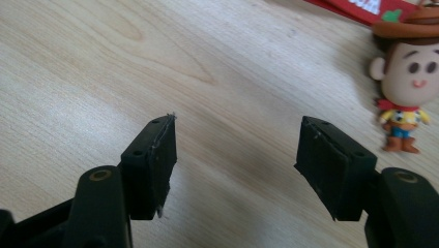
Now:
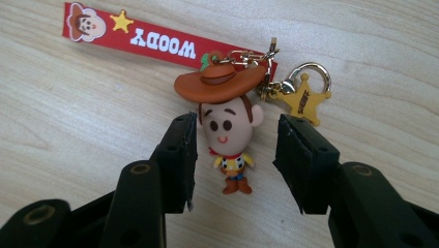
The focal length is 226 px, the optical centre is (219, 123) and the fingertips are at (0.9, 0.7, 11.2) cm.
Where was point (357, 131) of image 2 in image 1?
out of view
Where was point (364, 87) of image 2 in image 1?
out of view
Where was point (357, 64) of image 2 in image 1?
out of view
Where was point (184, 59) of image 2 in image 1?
[367, 14]
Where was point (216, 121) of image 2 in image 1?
[418, 62]
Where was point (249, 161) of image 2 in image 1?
[426, 117]
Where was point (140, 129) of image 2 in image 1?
[308, 77]
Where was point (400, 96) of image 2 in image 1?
out of view
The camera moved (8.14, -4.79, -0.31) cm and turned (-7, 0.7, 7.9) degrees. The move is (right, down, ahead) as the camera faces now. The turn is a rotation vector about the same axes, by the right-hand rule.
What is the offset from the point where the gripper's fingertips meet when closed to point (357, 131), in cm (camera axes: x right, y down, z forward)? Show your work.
In image 1: out of view, so can't triangulate
Estimated depth ≈ 12.8 cm
Right of the camera = (x − centre x) × depth ÷ focal length = (357 − 219) × 12.8 ÷ 226 = 7.8 cm
Down from the camera = (y − centre y) × depth ÷ focal length = (131 − 123) × 12.8 ÷ 226 = 0.5 cm
Offset = (right, down, depth) − fingertips = (7.8, 0.5, 12.8) − (0.9, 0.7, 11.2) = (6.9, -0.2, 1.6) cm
Between the fingers? no
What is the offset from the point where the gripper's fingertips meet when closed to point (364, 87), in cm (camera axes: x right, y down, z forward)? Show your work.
In image 1: out of view, so can't triangulate
Estimated depth ≈ 12.6 cm
Right of the camera = (x − centre x) × depth ÷ focal length = (364 − 219) × 12.6 ÷ 226 = 8.1 cm
Down from the camera = (y − centre y) × depth ÷ focal length = (87 − 123) × 12.6 ÷ 226 = -2.0 cm
Offset = (right, down, depth) − fingertips = (8.1, -2.0, 12.6) − (0.9, 0.7, 11.2) = (7.2, -2.7, 1.4) cm
Between the fingers? no
